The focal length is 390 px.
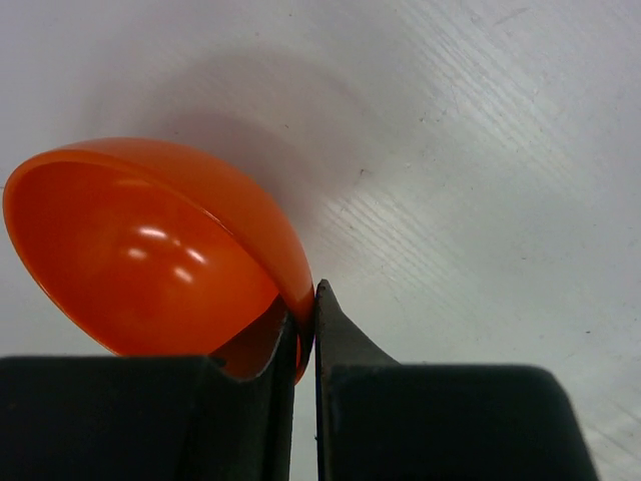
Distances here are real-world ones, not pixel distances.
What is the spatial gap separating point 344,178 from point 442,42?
6.4 centimetres

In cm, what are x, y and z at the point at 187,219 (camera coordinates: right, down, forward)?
(-5.9, -1.0, 16.6)

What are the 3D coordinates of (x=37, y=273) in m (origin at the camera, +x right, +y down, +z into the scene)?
(-0.111, 0.011, 0.148)

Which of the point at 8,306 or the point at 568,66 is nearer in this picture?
the point at 568,66

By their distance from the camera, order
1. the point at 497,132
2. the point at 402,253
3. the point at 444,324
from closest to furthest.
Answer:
the point at 497,132 → the point at 402,253 → the point at 444,324

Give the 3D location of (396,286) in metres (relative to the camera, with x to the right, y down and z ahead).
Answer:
(0.035, 0.022, 0.200)

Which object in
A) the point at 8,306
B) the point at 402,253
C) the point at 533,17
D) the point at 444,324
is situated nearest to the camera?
the point at 533,17

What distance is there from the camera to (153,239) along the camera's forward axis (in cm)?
16.9

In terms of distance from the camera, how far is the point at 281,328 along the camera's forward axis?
0.099 meters

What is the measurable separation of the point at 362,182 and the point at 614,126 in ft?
0.331

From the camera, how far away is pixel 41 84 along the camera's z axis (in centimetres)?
16.2

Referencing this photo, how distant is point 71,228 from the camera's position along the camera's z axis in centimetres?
14.9

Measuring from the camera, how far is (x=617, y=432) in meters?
0.244

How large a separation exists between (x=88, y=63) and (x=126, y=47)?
0.019m

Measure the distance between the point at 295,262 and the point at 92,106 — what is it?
0.388ft

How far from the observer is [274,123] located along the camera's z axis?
0.532 ft

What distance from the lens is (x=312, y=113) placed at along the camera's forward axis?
15.8cm

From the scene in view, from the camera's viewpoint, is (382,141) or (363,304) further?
(363,304)

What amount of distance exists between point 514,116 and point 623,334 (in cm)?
13.7

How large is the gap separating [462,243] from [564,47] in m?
0.086

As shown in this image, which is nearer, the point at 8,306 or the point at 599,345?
the point at 599,345

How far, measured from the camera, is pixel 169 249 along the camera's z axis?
0.172 meters

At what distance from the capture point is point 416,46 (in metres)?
0.143
